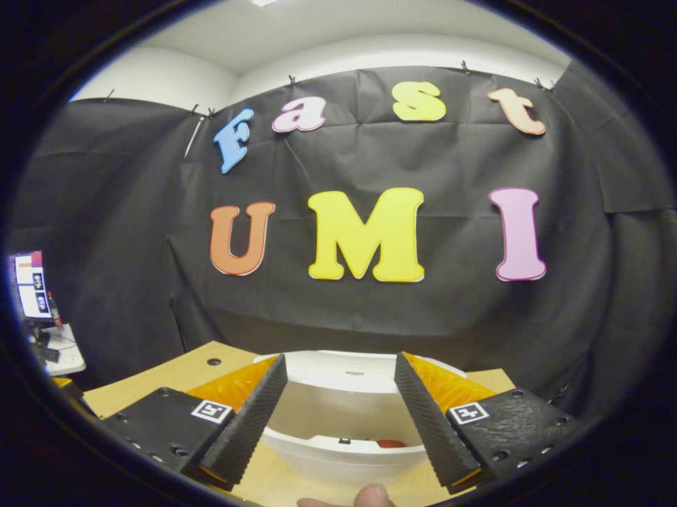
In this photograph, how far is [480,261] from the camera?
53.7cm

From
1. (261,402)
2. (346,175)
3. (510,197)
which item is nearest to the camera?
(261,402)

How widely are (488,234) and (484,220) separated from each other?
0.150ft

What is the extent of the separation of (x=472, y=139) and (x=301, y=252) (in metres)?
0.727

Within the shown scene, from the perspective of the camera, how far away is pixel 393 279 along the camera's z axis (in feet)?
2.086

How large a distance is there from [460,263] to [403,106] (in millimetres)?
654

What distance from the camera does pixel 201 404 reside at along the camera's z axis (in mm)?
61

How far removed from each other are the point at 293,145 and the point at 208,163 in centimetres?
51.4

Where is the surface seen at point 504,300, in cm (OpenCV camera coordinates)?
(47.6, 14.8, 50.3)

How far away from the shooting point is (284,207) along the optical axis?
2.502 ft

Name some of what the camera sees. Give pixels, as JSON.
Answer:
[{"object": "pop can", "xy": [389, 443]}, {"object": "lid", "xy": [349, 374]}]

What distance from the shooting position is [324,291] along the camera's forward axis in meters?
0.704

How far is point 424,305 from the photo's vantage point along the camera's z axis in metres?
0.596

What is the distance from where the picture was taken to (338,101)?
0.718 meters

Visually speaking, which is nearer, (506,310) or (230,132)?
(506,310)

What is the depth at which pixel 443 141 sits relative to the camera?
0.591 metres

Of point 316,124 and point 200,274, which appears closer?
point 316,124

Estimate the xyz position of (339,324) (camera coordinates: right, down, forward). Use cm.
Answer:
(0.2, 25.4, 67.4)
